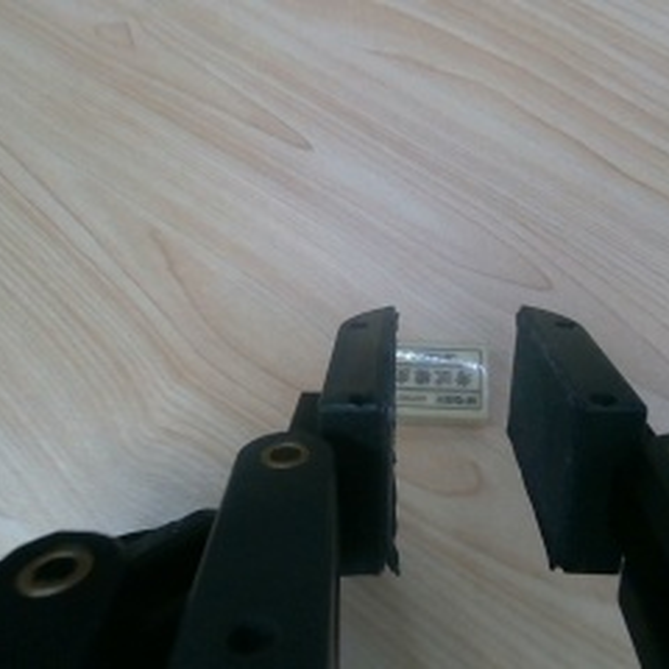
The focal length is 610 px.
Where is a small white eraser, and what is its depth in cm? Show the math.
Pixel: (441, 386)
Endpoints: (443, 344), (443, 422)
Size in pixels = 422 − 344 = 78 px
True size ≈ 2.2 cm
Depth = focal length × true size ÷ size in pixels = 610 × 2.2 ÷ 78 = 17.2 cm
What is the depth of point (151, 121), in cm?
22.7
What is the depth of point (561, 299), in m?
0.19
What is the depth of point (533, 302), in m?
0.19
